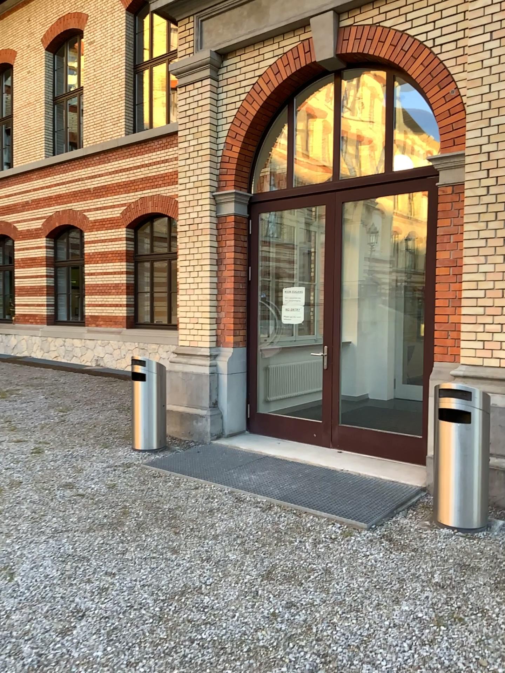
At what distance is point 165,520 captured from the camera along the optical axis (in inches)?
159

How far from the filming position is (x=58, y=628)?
2762mm

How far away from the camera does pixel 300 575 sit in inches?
129

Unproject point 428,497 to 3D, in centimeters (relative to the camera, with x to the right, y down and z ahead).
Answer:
(141, 133, 442)

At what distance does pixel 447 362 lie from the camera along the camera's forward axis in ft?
15.8

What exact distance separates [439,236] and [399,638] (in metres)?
3.34

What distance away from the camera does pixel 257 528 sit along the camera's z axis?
393cm

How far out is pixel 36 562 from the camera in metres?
3.41

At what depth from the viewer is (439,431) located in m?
4.00

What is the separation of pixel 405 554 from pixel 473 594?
0.53m

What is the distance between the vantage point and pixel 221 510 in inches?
167

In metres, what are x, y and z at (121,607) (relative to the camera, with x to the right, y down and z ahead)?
(-0.69, 1.47, 2.95)

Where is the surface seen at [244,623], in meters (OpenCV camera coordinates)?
(-0.03, 1.49, 2.83)

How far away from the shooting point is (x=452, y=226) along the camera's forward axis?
4809 millimetres
